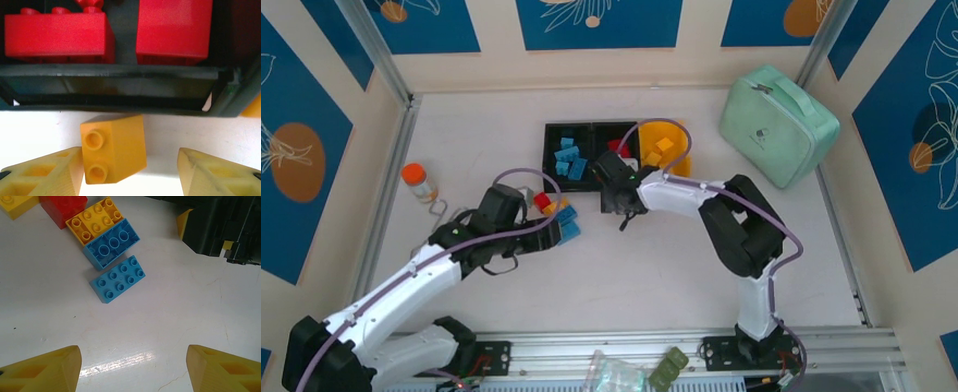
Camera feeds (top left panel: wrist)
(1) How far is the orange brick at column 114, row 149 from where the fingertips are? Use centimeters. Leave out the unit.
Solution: 1.9
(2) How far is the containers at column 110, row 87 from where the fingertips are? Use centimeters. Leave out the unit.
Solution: 4.8
